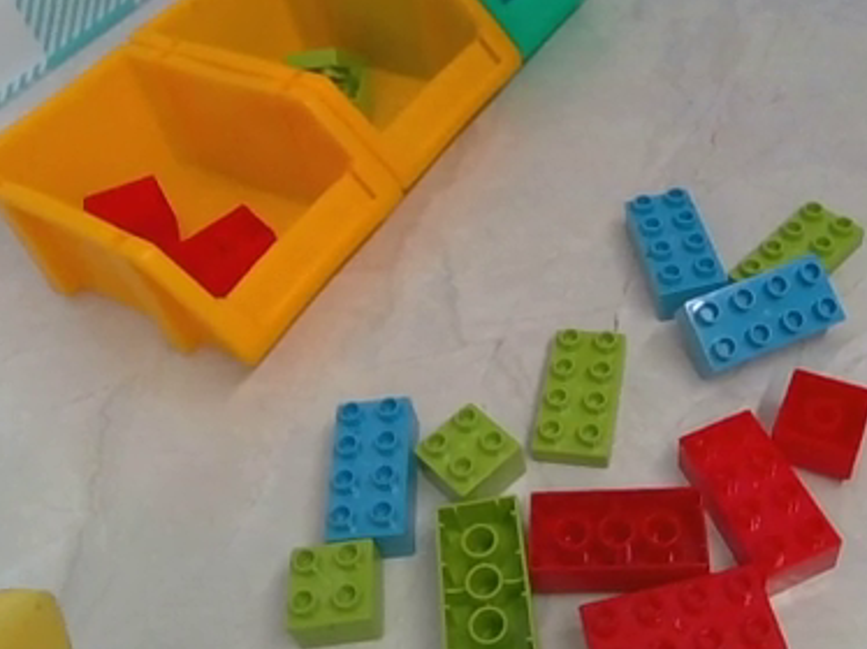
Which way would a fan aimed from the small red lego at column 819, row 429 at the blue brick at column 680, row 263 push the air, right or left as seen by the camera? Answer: left
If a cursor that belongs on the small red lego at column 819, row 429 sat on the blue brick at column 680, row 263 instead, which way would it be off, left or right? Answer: left
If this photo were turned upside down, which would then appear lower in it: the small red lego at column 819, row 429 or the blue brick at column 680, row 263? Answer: the blue brick
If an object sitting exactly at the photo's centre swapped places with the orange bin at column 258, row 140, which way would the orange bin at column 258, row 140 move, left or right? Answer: right
